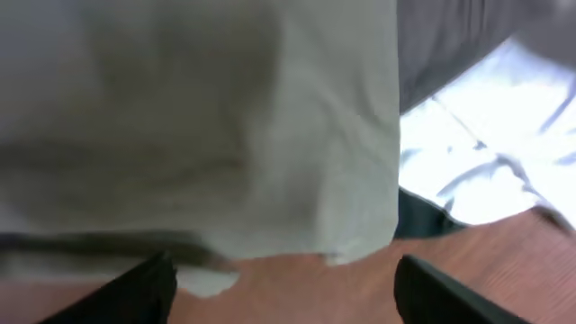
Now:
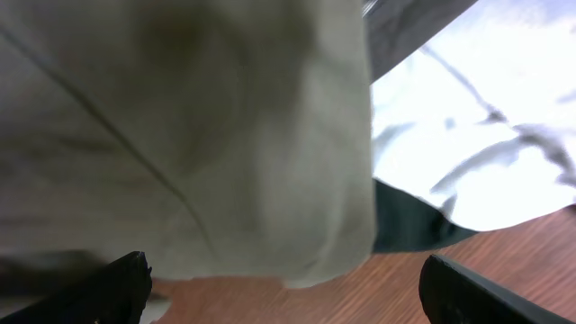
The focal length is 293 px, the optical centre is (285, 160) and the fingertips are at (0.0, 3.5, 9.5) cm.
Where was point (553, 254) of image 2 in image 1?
[522, 241]
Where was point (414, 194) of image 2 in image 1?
[425, 197]
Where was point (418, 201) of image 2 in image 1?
[428, 202]
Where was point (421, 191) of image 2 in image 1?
[430, 195]
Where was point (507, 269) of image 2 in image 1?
[491, 252]
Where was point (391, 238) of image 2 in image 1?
[407, 229]
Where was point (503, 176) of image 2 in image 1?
[486, 187]
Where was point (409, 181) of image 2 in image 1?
[421, 186]
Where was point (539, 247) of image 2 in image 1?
[514, 237]
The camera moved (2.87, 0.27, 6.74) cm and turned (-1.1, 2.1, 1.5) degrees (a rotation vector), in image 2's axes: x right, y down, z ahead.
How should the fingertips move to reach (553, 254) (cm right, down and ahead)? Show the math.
Same point in image 1: (522, 241)
Lens distortion: small
Corrected for the turn = (522, 241) rotated by (1.1, -2.1, -1.5) degrees = (506, 227)
Shift in x = 506 - 553 = -47 px
Pixels from centre = 506 - 285 = 221 px
Depth = (focal length * move right - pixels from centre * move ahead) / shift = (293 * 2.87 - 221 * 6.74) / (-47) = (840.91 - 1489.54) / (-47) = -648.63 / (-47) = 13.8 cm
Right of the camera ≈ 12.8 cm
Down from the camera ≈ 4.5 cm
Offset = (right, down, depth) - fingertips = (12.8, 4.5, 13.8) - (0.0, 3.5, 9.5) = (12.8, 1.0, 4.3) cm
Between the fingers? no
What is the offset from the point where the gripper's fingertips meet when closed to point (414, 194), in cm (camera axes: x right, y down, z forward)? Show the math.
Same point in image 1: (425, 197)
Lens distortion: small
Corrected for the turn = (425, 197) rotated by (1.1, -2.1, -1.5) degrees = (413, 187)
Shift in y = 187 - 194 = -7 px, too small to triangulate
Estimated depth ≈ 15.8 cm
Right of the camera = (x - centre x) * depth / focal length = (414 - 285) * 15.8 / 293 = 7.0 cm
Down from the camera = (y - centre y) * depth / focal length = (194 - 160) * 15.8 / 293 = 1.8 cm
Offset = (right, down, depth) - fingertips = (7.0, 1.8, 15.8) - (0.0, 3.5, 9.5) = (7.0, -1.7, 6.3) cm
Between the fingers? no
